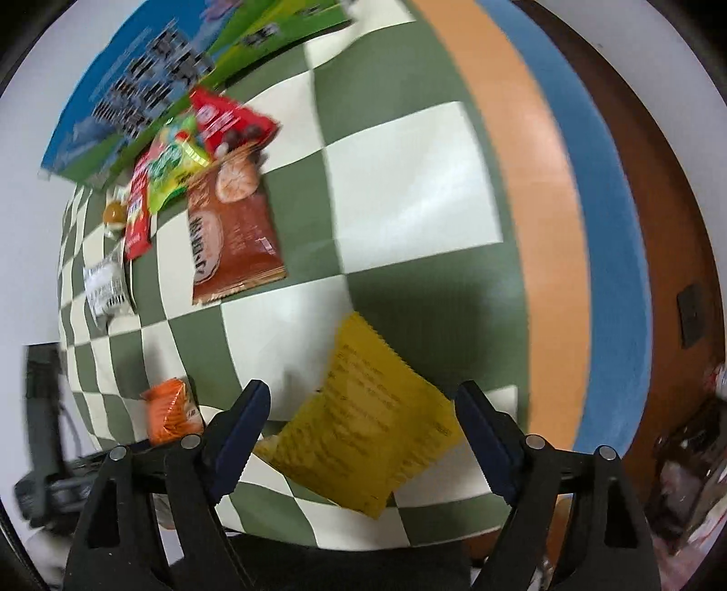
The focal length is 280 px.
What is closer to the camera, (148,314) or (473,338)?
(473,338)

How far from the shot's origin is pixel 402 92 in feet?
0.361

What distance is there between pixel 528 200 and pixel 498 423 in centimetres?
9.1

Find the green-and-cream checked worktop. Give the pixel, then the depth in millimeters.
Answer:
(409, 191), 116 millimeters

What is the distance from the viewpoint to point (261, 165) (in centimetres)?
13.8

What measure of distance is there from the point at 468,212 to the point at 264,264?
3.96 inches

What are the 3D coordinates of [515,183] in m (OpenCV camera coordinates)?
(0.068, -0.054, 0.100)

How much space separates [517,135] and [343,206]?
0.091 m

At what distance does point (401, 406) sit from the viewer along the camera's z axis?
0.112 meters

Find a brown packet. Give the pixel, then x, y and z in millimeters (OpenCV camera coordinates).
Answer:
(236,237), at (-67, -38, 139)

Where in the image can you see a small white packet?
(106, 288)

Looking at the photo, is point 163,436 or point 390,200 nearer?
point 390,200

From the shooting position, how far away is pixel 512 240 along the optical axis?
104 mm

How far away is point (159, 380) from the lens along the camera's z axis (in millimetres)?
191

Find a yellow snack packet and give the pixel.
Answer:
(363,423)

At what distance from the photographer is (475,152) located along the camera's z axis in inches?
4.08

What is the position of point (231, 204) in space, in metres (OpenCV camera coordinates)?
(-0.072, -0.057, 0.138)

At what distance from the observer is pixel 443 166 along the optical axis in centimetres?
10.9

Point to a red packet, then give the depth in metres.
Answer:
(226, 121), 0.133 metres

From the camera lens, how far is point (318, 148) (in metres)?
0.127

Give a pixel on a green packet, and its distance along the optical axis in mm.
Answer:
(175, 170), 148 mm

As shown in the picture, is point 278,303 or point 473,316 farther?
point 278,303
